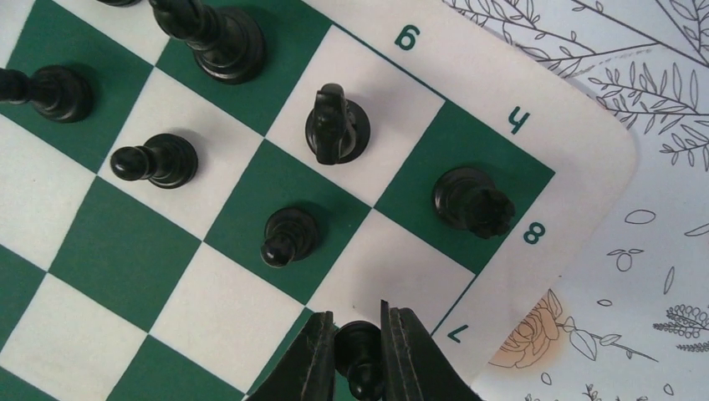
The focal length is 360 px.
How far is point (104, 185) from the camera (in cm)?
10.7
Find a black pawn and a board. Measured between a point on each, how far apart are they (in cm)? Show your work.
Black pawn: pixel (55, 89), depth ≈ 9.5 cm
Board: pixel (151, 312), depth ≈ 11.3 cm
Offset across the image ≈ 6.7 cm
Depth offset = 11.3 - 9.5 = 1.8 cm
Total distance = √(offset across the image² + depth offset²) = √(6.7² + 1.8²) = 6.9 cm
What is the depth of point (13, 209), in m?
0.110
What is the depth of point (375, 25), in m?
0.097
